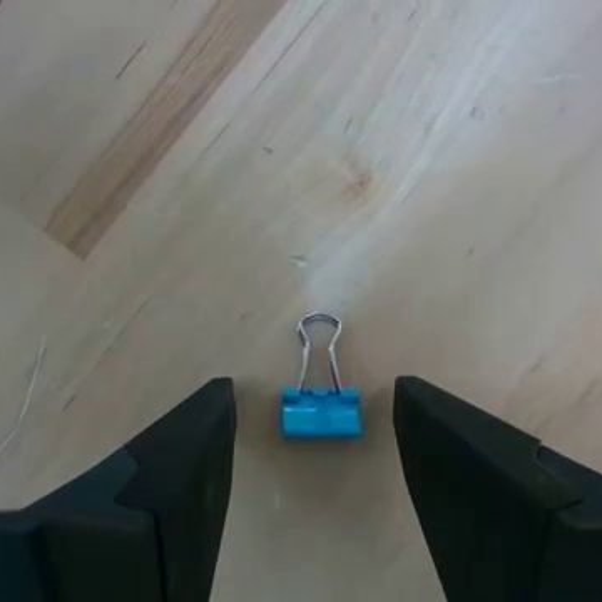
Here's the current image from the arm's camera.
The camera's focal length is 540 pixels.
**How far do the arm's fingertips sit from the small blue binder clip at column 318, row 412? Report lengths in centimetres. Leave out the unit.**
0.4

